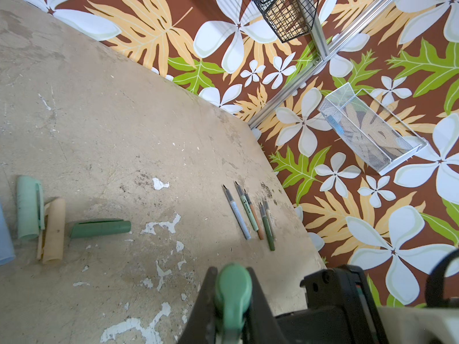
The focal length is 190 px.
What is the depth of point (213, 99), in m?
0.717
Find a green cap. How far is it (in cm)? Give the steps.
Pixel: (233, 282)
Opposite edges: (214, 302), (249, 305)
Size in the image = sqrt((249 - 214)^2 + (305 - 302)^2) = 35 px
Real size: about 1.1 cm
Depth = focal length * real size / size in the image = 190 * 1.1 / 35 = 6.0 cm
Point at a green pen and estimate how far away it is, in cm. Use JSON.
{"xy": [239, 189], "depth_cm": 48.0}
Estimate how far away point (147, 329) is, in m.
0.199
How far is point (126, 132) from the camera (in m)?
0.320
